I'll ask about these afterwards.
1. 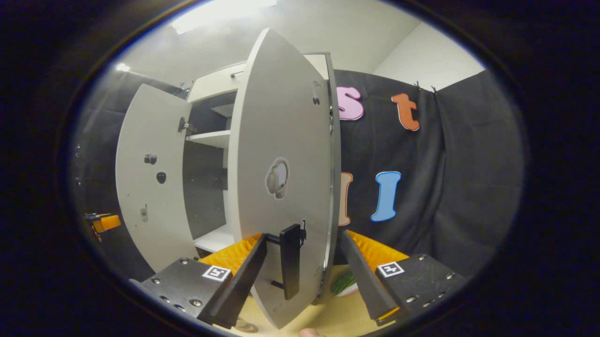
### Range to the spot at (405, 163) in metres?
0.677 meters.

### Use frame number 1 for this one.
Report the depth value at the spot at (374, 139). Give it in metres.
0.687 meters.

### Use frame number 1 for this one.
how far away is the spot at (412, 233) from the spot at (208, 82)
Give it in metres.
1.382 meters.

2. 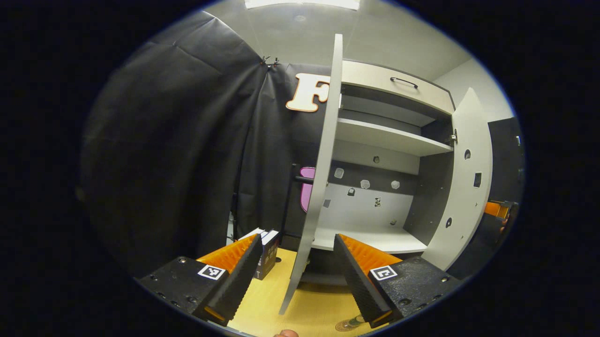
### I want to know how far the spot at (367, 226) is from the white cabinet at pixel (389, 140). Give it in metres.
0.458 meters.

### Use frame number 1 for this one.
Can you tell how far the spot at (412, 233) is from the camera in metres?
0.695 meters.

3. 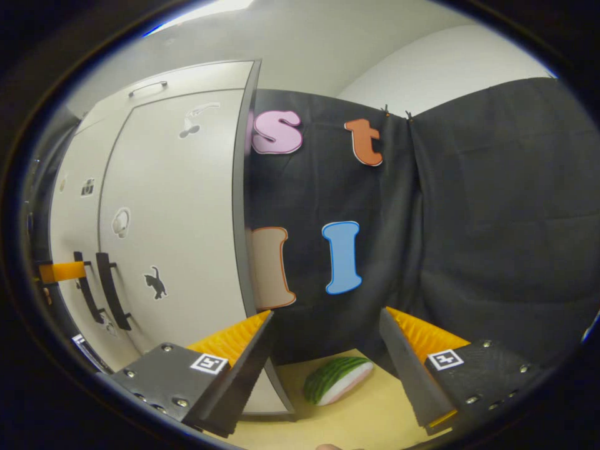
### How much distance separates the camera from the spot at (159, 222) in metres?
0.249 meters.

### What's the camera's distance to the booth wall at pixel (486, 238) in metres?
0.515 meters.

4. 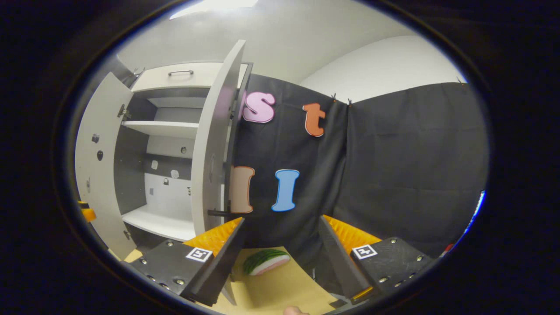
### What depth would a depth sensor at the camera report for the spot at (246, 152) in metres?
0.778 meters.

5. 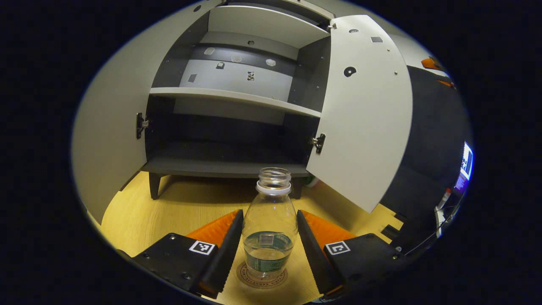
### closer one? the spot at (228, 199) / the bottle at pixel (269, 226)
The bottle at pixel (269, 226).

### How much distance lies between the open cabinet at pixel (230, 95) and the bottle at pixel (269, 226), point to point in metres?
0.269 meters.

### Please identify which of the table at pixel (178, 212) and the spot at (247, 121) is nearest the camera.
The table at pixel (178, 212).

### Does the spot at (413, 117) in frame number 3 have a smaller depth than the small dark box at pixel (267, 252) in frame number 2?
No.

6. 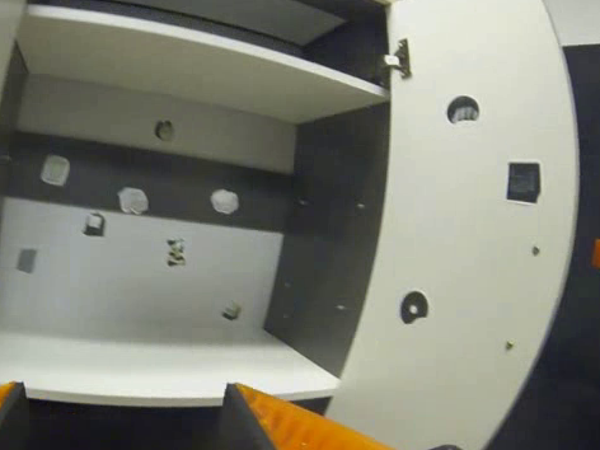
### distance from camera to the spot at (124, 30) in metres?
0.354 meters.

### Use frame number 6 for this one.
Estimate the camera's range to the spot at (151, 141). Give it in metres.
0.609 meters.

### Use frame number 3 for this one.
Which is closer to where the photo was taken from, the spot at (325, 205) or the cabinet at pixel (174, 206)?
The cabinet at pixel (174, 206).

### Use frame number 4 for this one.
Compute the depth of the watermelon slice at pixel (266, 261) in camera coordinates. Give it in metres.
0.514 meters.

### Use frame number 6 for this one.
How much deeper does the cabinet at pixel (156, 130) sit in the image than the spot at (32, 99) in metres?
0.116 meters.

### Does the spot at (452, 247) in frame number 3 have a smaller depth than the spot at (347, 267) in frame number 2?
No.

